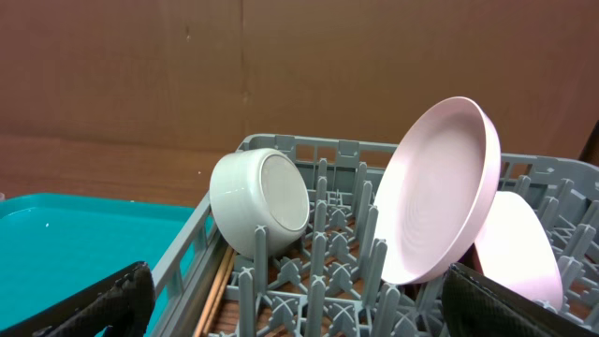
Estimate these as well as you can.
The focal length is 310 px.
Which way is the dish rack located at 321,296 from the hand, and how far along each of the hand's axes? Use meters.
right 0.016 m, then down 0.094 m, then forward 0.079 m
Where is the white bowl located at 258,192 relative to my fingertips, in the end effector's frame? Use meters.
left 0.035 m, then down 0.061 m, then forward 0.164 m
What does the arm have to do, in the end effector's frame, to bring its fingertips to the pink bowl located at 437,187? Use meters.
right 0.133 m, then down 0.066 m, then forward 0.184 m
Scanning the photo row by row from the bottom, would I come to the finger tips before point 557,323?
no
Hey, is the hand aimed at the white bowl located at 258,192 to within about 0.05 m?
no
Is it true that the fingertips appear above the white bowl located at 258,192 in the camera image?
no
